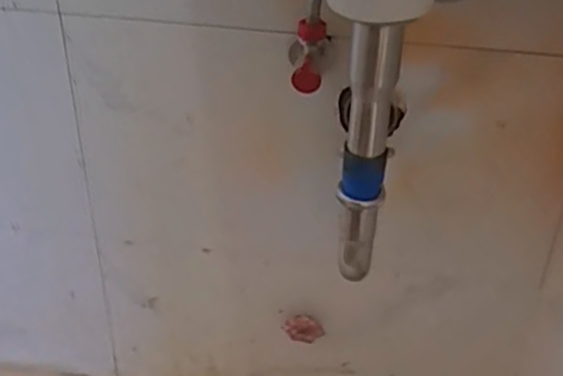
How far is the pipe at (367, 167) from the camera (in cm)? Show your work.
Opposite edges: (365, 22), (360, 279)
Actual size: about 21.4 cm
Apparent size = sqrt((365 - 360)^2 + (279 - 22)^2) = 257 px
Focal length: about 670 px
Depth = focal length * actual size / apparent size = 670 * 21.4 / 257 = 55.8 cm
